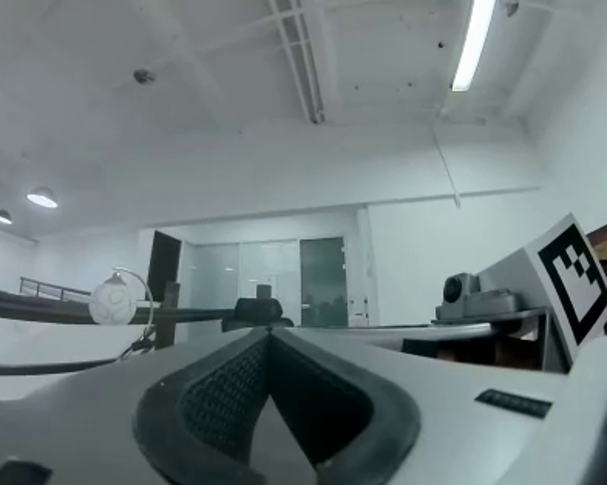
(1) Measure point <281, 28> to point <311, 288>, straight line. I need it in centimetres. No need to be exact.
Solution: 381
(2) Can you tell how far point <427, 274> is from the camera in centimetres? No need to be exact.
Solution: 239
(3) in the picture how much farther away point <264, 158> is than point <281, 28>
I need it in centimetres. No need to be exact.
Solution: 131
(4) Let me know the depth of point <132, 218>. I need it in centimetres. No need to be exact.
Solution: 306
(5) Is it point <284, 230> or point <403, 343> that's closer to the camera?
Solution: point <403, 343>
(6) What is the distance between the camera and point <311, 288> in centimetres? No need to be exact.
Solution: 422
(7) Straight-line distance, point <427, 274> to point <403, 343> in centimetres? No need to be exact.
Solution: 263
